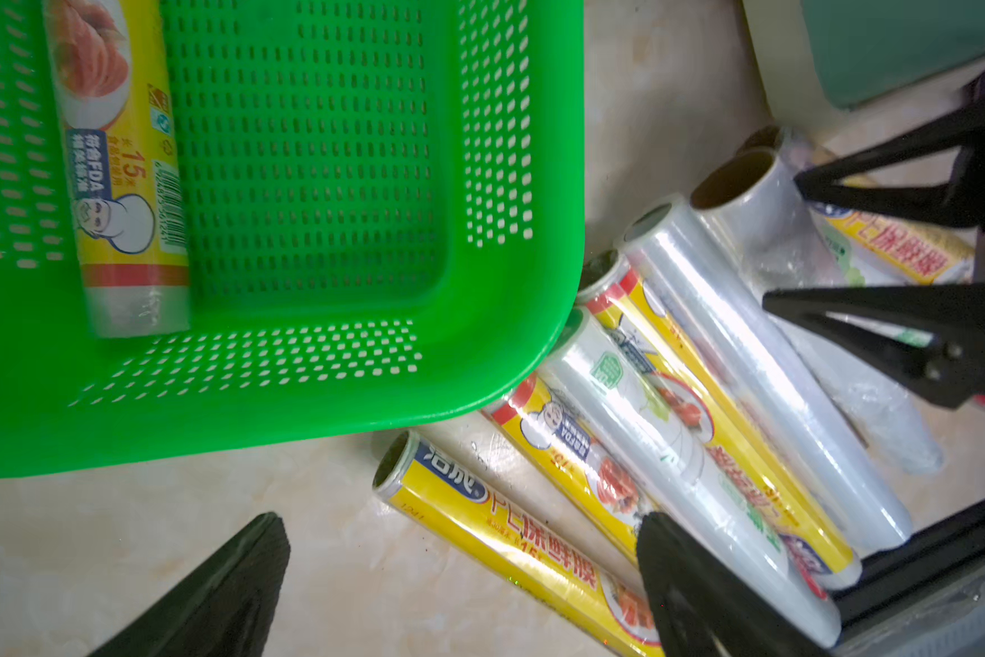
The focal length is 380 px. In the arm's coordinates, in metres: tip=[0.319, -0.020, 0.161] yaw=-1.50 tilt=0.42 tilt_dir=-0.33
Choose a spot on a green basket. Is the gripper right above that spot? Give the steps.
Green basket: at (323, 175)
Going straight down, the gripper lands at: (418, 388)
Error right in the picture ~ -0.053 m
Error up in the picture ~ 0.120 m
Picture right, in the arm's axes = (cos(yaw), sin(yaw)) = (cos(-1.50), sin(-1.50)) = (0.071, -0.997)
Picture up, in the arm's axes = (-sin(yaw), cos(yaw)) = (0.997, 0.071)
Move = error right * picture right + error up * picture up = -0.053 * (0.071, -0.997) + 0.120 * (0.997, 0.071) = (0.116, 0.061) m
Goal = tip + move = (0.319, -0.020) + (0.116, 0.061) = (0.435, 0.041) m
Distance to move = sqrt(0.116**2 + 0.061**2) = 0.131 m
Lined up (within 0.02 m)? 0.131 >= 0.02, so no
